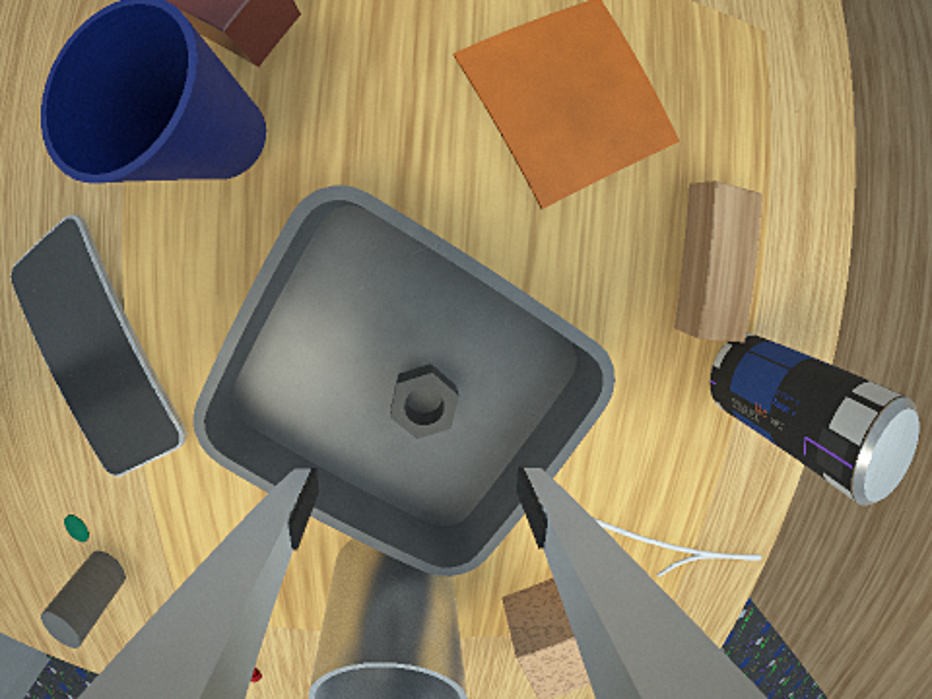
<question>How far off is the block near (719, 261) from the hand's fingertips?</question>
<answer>approx. 19 centimeters</answer>
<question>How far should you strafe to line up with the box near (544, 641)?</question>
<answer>right: 8 centimeters</answer>
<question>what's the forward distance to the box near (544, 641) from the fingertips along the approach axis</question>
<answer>approx. 4 centimeters</answer>
